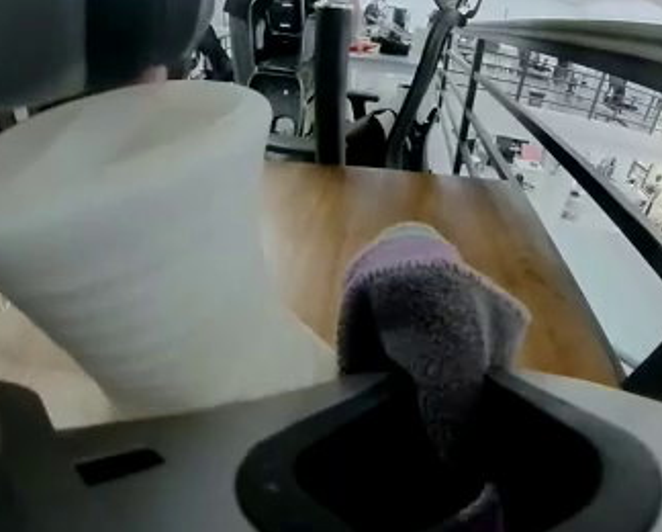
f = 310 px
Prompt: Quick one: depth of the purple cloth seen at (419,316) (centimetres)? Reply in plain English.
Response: About 8.5 cm from the camera.

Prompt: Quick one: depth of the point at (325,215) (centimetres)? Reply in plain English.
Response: About 39.2 cm from the camera.

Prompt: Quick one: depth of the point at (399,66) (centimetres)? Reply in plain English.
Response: About 155.5 cm from the camera.

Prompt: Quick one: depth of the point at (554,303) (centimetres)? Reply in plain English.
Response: About 25.4 cm from the camera.

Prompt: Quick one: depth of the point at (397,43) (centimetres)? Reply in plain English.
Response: About 165.7 cm from the camera.

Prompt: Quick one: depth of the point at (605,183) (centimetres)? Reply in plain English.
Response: About 31.4 cm from the camera.

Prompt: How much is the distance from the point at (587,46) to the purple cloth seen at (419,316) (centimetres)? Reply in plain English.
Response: Best guess: 50.2 cm.

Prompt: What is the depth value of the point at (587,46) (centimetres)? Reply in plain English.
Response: 26.6 cm, roughly.

